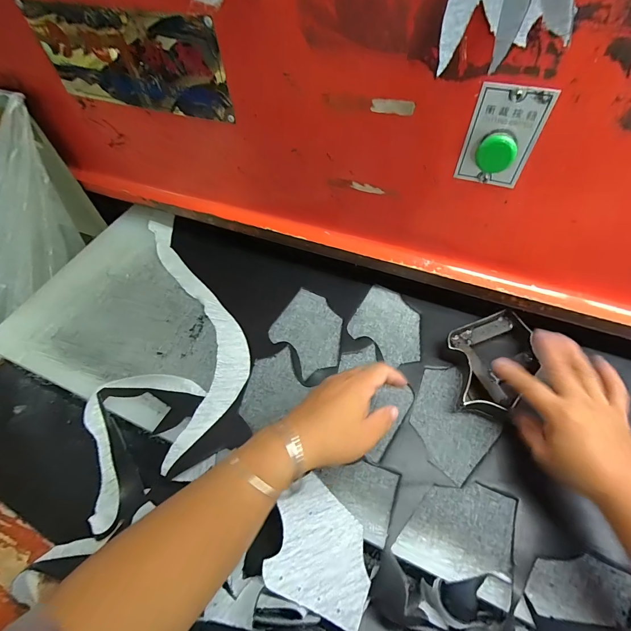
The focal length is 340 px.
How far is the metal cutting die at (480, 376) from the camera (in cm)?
43.4
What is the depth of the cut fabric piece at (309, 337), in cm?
49.0
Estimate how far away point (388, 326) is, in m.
0.491
